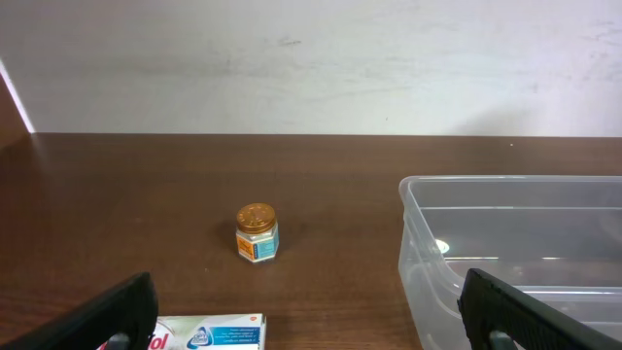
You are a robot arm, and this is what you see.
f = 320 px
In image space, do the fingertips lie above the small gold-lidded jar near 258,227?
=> No.
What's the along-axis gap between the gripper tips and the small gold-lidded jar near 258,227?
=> Still 7.5 inches.
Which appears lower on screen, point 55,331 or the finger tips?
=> In the photo, point 55,331 appears lower than the finger tips.
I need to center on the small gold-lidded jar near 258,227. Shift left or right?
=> I'm going with left.
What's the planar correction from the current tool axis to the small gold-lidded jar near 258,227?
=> Shift 2.1 inches left and 4.5 inches down.
